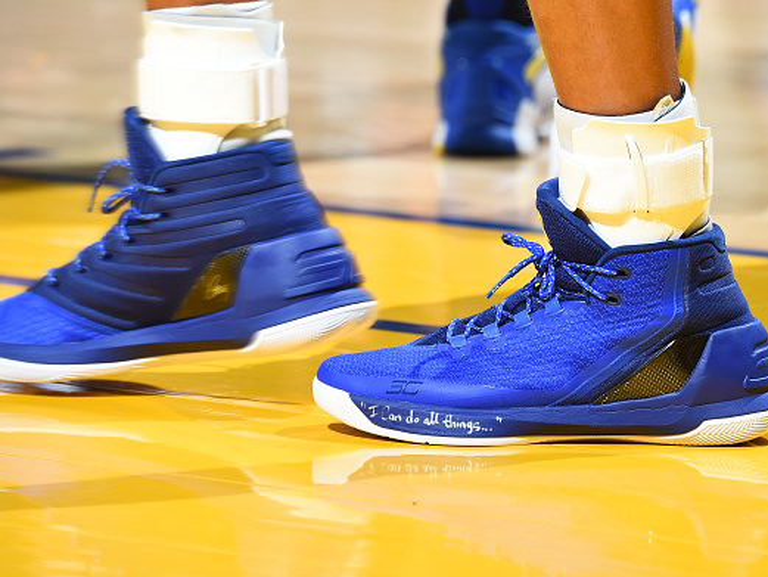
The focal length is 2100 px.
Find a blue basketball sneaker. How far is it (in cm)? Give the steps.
Pixel: (580, 351)
Edge pixels: (314, 387), (761, 329)
Apparent size = √((761 - 314)² + (387 - 329)²) = 451 px
Actual size ≈ 29.7 cm
Depth = focal length × actual size / apparent size = 2100 × 29.7 / 451 = 138.3 cm
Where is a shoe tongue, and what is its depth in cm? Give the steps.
Pixel: (568, 229)
Edge pixels: (538, 188), (594, 264)
Apparent size = √((594 - 538)² + (264 - 188)²) = 94 px
Actual size ≈ 6.3 cm
Depth = focal length × actual size / apparent size = 2100 × 6.3 / 94 = 140.7 cm
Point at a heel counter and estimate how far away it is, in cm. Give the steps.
Pixel: (295, 269)
Edge pixels: (241, 287), (350, 253)
Apparent size = √((350 - 241)² + (287 - 253)²) = 114 px
Actual size ≈ 8.1 cm
Depth = focal length × actual size / apparent size = 2100 × 8.1 / 114 = 149.2 cm
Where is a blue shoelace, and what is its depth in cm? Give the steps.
Pixel: (534, 291)
Edge pixels: (447, 329), (625, 270)
Apparent size = √((625 - 447)² + (329 - 270)²) = 188 px
Actual size ≈ 12.6 cm
Depth = focal length × actual size / apparent size = 2100 × 12.6 / 188 = 140.7 cm
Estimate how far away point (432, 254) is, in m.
1.939
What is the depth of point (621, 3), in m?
1.336
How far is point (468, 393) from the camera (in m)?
1.388
